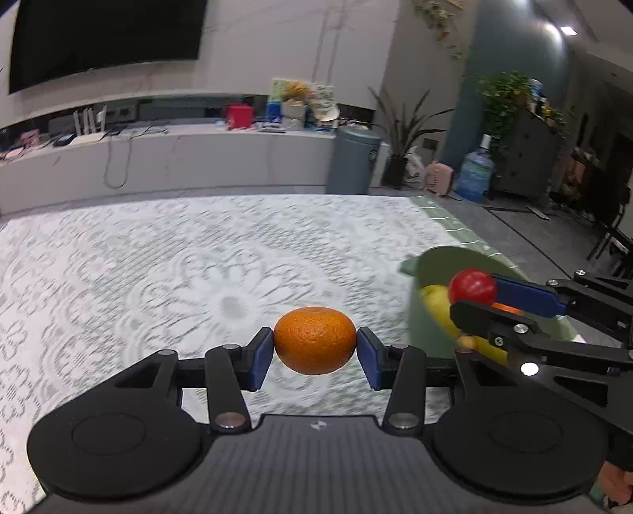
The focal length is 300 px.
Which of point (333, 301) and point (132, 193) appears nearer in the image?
point (333, 301)

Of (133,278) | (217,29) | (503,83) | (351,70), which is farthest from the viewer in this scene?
(503,83)

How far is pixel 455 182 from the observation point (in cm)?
229.8

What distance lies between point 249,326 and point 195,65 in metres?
1.627

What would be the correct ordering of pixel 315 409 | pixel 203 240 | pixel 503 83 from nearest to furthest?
pixel 315 409
pixel 203 240
pixel 503 83

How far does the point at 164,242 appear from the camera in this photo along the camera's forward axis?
1.248ft

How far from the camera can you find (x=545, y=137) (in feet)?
7.215

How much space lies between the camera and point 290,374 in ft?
0.845

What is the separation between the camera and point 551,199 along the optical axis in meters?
3.088

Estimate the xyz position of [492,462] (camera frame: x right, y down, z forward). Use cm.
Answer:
(3.4, 3.9, 4.0)

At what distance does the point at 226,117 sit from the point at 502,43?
2472 millimetres

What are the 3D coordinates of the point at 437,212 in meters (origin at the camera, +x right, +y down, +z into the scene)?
(0.284, -0.122, 0.653)

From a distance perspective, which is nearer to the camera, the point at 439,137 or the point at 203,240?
the point at 203,240

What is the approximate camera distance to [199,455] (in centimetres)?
4.8

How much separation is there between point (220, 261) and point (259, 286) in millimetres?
67

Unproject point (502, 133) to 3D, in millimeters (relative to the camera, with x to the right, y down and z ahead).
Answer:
(1642, -1166, 2058)

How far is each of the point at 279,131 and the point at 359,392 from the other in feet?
5.041

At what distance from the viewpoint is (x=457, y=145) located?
2247mm

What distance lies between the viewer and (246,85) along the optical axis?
1.452m

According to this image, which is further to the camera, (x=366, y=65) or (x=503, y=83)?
(x=503, y=83)

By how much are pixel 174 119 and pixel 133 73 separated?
0.404 meters

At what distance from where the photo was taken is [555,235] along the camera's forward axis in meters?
2.142

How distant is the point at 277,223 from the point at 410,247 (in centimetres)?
22.6
